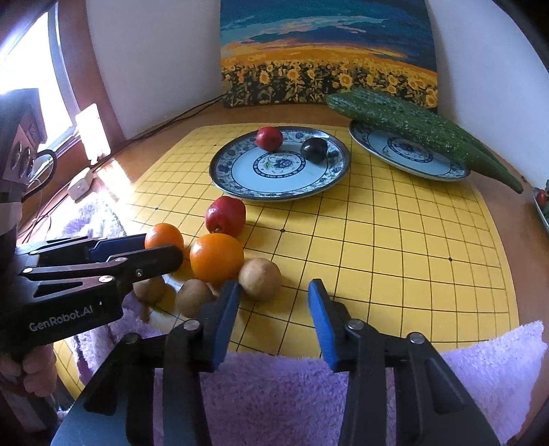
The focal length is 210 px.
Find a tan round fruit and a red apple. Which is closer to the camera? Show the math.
Tan round fruit: at (260, 278), depth: about 11.5 cm
Red apple: at (225, 214), depth: about 14.5 cm
Depths: 11.5 < 14.5
Answer: tan round fruit
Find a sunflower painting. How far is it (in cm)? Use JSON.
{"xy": [302, 51], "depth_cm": 32.1}
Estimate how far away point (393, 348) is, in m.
0.062
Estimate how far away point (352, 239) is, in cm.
15.1
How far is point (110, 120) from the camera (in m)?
0.366
